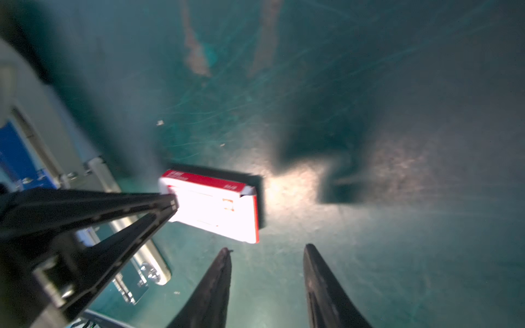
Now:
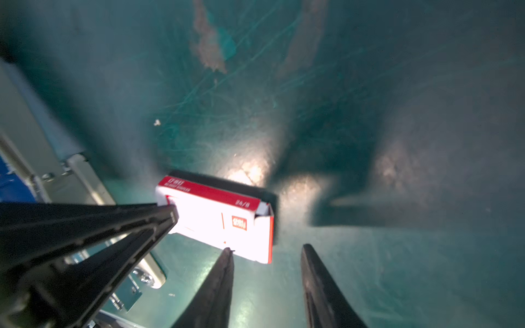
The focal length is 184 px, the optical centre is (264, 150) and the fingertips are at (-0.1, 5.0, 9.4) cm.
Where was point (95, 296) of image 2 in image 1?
[106, 269]
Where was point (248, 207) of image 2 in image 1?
[235, 189]
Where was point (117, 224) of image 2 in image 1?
[126, 206]
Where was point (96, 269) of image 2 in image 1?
[109, 248]
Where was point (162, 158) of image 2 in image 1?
[164, 154]
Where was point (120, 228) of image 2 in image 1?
[129, 210]
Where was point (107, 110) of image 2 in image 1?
[121, 116]
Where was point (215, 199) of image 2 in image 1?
[207, 184]
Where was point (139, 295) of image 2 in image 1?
[145, 288]
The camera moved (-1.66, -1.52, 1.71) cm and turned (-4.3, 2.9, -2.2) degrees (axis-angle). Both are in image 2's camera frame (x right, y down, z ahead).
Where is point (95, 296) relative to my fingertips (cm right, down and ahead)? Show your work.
Same point in image 1: (106, 269)
Lens distortion: small
With the camera's turn undone = (106, 269) rotated by (4.3, -2.9, 2.2) degrees = (92, 249)
Shift in y = 249 − 296 = -47 px
Pixels from centre = 249 − 150 = 99 px
Depth = (focal length × move down − pixels from centre × move ahead) / shift = (184 × (-1.52) − 99 × 1.71) / (-47) = (-279.68 − 169.29) / (-47) = -448.97 / (-47) = 9.6 cm
Right of the camera ≈ -8.8 cm
Down from the camera ≈ 7.1 cm
Offset = (right, down, depth) − fingertips = (-8.8, 7.1, 9.6) − (-0.1, 5.0, 9.4) = (-8.7, 2.1, 0.2) cm
Would closing now pinch that exact spot? no
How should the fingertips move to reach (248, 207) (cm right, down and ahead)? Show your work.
Same point in image 1: (235, 189)
Lens distortion: small
With the camera's turn undone = (235, 189) rotated by (4.3, -2.9, 2.2) degrees = (225, 174)
Shift in y = 174 − 207 = -33 px
Pixels from centre = 174 − 150 = 24 px
Depth = (focal length × move down − pixels from centre × move ahead) / shift = (184 × (-1.52) − 24 × 1.71) / (-33) = (-279.68 − 41.04) / (-33) = -320.72 / (-33) = 9.7 cm
Right of the camera ≈ -0.8 cm
Down from the camera ≈ 2.8 cm
Offset = (right, down, depth) − fingertips = (-0.8, 2.8, 9.7) − (-0.1, 5.0, 9.4) = (-0.7, -2.2, 0.3) cm
Would closing now pinch that exact spot? no
